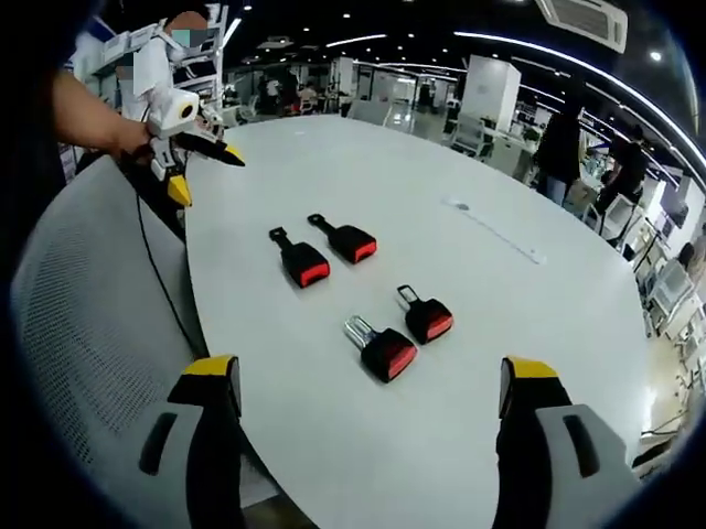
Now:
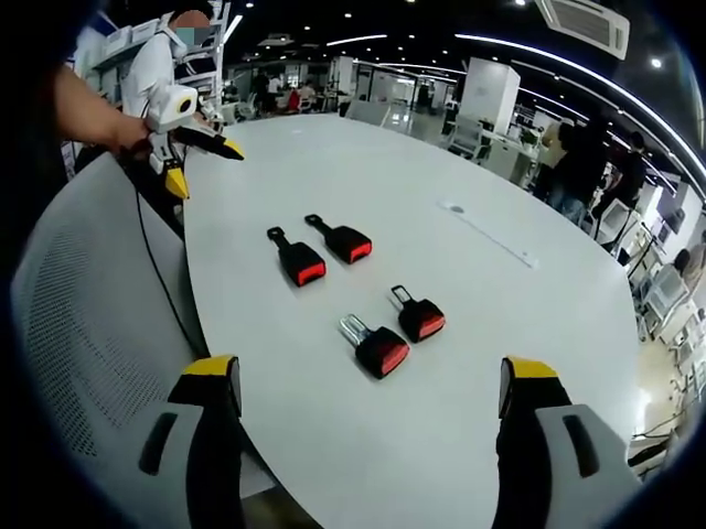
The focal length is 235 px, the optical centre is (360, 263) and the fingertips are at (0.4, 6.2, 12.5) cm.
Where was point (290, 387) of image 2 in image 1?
[293, 391]
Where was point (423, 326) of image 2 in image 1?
[430, 327]
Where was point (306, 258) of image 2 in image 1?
[309, 258]
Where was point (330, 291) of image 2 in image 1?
[334, 292]
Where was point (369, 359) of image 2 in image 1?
[375, 362]
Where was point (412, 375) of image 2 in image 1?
[419, 377]
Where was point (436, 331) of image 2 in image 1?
[444, 331]
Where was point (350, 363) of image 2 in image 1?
[355, 366]
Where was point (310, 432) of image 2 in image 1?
[314, 437]
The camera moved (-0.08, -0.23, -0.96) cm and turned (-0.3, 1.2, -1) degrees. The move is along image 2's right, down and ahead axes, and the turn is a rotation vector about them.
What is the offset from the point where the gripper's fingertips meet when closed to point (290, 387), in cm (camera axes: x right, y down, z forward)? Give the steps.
Same point in image 1: (293, 391)
Lens distortion: too large to triangulate
Estimated depth ≈ 23.1 cm
Right of the camera ≈ -7.9 cm
Down from the camera ≈ 14.0 cm
Offset = (right, down, depth) - fingertips = (-7.9, 14.0, 23.1) - (0.4, 6.2, 12.5) = (-8.3, 7.8, 10.6) cm
Between the fingers? no
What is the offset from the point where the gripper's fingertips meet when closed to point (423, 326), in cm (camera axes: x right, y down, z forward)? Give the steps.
Same point in image 1: (430, 327)
Lens distortion: small
Corrected for the turn = (430, 327) rotated by (0.3, -1.2, 1) degrees = (423, 326)
Disparity in x = 423 - 423 = 0 px, too small to triangulate
Estimated depth ≈ 28.8 cm
Right of the camera ≈ 8.1 cm
Down from the camera ≈ 8.1 cm
Offset = (right, down, depth) - fingertips = (8.1, 8.1, 28.8) - (0.4, 6.2, 12.5) = (7.7, 1.9, 16.3) cm
Between the fingers? no
